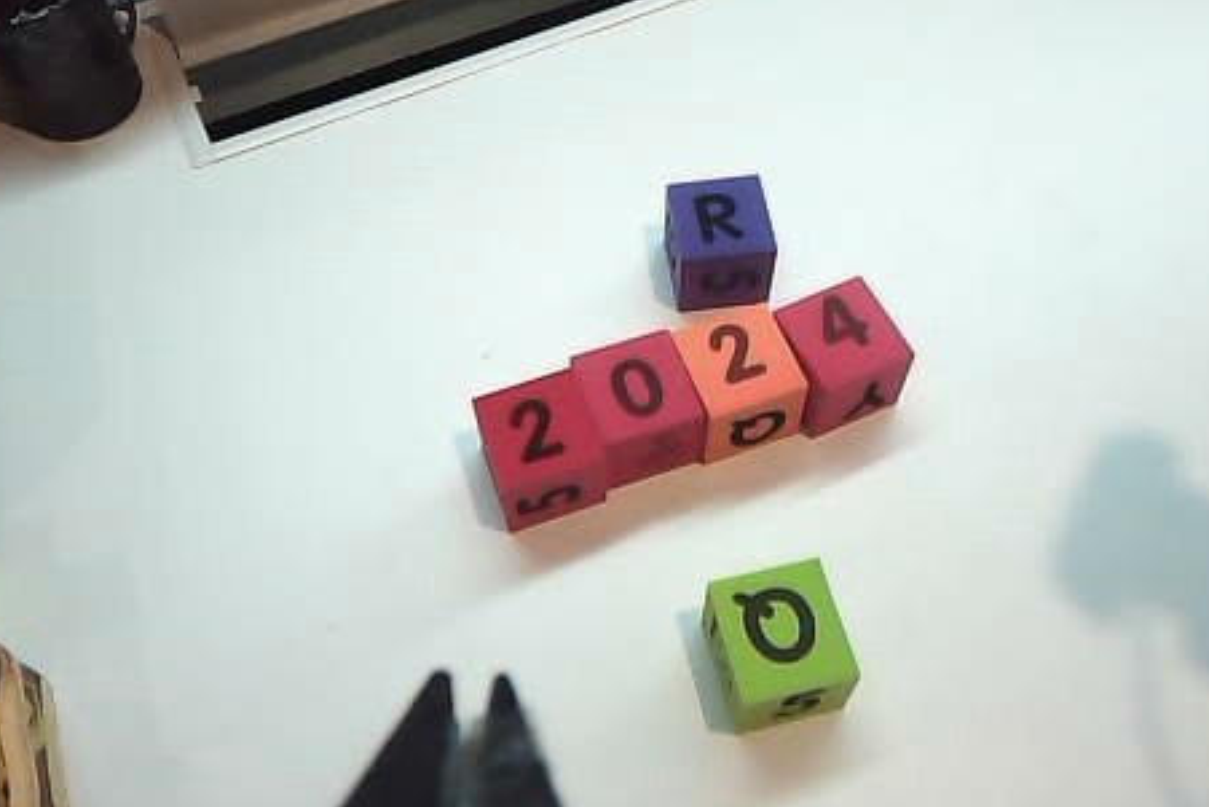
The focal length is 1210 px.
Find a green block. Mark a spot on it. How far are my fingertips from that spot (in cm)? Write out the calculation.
Where the fingertips would meet: pixel (467, 721), depth ≈ 9.5 cm
Green block: pixel (773, 626), depth ≈ 50.4 cm
Ahead = object depth − fingertip depth = 50.4 − 9.5 = 40.9 cm
Right of the fingertips ≈ 8.7 cm
Down from the fingertips ≈ 12.4 cm
Straight-line distance = √(ahead² + right² + down²) = √(40.9² + 8.7² + 12.4²) = 43.6 cm
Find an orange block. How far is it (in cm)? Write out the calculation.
Position in the image: (738, 357)
Edges: (729, 313), (760, 443)
Size in pixels = √((760 − 729)² + (443 − 313)²) = 134 px
Actual size ≈ 6.5 cm
Depth = focal length × actual size ÷ size in pixels = 1210 × 6.5 ÷ 134 = 58.7 cm
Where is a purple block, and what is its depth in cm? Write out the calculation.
Position in the image: (719, 245)
Edges: (665, 249), (772, 237)
Size in pixels = √((772 − 665)² + (249 − 237)²) = 108 px
Actual size ≈ 5.5 cm
Depth = focal length × actual size ÷ size in pixels = 1210 × 5.5 ÷ 108 = 61.6 cm
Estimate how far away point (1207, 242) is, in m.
0.672
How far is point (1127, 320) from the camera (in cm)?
64.4
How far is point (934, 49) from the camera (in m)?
0.762
